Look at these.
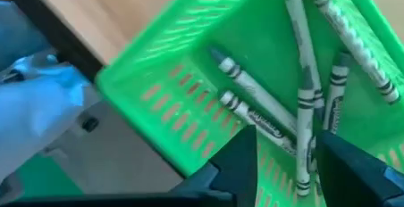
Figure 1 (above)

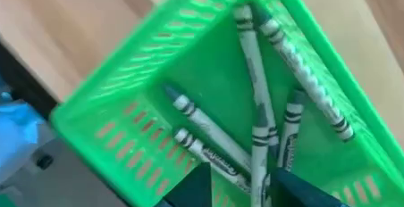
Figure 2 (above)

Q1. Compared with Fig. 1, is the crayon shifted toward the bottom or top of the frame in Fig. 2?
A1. bottom

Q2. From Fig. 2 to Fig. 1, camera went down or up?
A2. down

